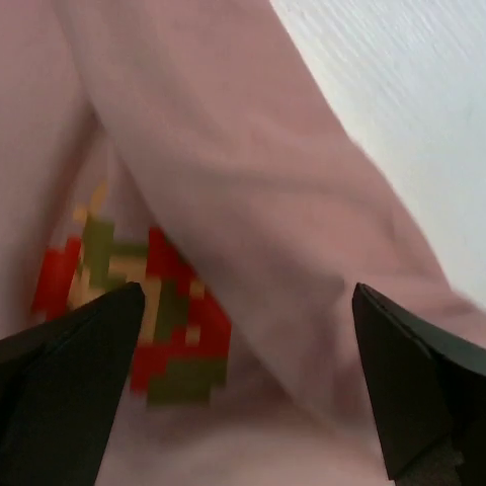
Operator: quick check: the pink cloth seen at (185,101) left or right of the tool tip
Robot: left
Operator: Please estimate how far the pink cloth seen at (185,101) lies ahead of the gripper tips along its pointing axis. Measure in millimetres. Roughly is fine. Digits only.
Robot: 59
